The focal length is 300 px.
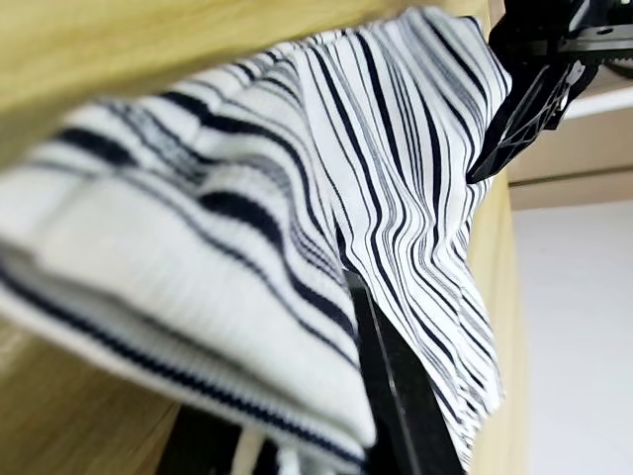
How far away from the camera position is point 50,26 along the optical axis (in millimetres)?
61

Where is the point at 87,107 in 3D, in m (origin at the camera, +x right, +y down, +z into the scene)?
(-0.051, -0.033, 0.067)

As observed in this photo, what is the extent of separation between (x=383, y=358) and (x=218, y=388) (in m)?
0.04

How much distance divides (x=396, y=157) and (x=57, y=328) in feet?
0.40

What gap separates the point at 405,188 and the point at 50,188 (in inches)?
4.64

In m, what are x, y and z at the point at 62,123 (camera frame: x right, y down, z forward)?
(-0.054, -0.028, 0.064)

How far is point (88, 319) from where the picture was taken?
0.06 m

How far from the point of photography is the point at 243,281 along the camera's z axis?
68 millimetres

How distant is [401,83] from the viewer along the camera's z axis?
0.12 metres

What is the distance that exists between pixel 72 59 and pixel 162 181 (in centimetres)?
3.1

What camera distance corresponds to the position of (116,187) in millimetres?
63

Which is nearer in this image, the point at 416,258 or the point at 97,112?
the point at 97,112

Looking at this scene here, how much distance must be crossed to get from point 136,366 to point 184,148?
2.10 inches

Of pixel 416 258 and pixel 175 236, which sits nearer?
pixel 175 236

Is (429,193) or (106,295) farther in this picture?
(429,193)

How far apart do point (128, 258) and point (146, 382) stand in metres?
0.03

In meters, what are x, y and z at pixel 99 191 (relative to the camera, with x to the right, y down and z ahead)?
(-0.044, -0.013, 0.062)

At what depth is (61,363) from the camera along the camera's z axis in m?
0.06

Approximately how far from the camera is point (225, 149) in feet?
0.27

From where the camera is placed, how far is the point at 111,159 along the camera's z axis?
6.8 cm

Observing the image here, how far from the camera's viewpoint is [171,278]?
0.06 m
